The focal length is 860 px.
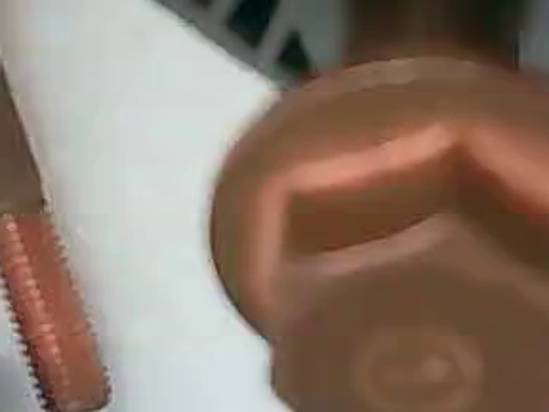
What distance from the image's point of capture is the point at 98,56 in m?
0.269

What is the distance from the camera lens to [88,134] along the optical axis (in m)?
0.263

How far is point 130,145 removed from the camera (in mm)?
263

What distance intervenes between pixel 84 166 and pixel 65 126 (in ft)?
0.047

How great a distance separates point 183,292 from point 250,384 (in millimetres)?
33

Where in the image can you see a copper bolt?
(427, 266)

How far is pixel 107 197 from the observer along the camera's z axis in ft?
0.848

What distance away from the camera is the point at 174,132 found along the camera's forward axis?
263mm

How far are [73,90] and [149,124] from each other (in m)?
0.026

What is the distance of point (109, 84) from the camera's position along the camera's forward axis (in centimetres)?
26.7

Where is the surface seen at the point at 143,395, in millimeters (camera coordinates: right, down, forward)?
(-38, 55, 244)

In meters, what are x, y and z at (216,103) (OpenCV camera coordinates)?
(-0.018, -0.031, 0.265)

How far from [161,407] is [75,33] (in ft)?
0.389

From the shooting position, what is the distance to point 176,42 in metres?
0.270

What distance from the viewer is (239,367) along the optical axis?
0.808 feet
